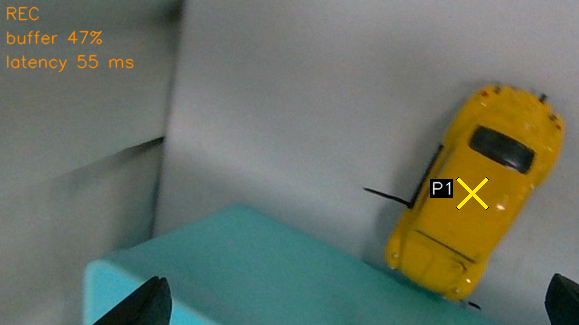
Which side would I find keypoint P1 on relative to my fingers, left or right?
right
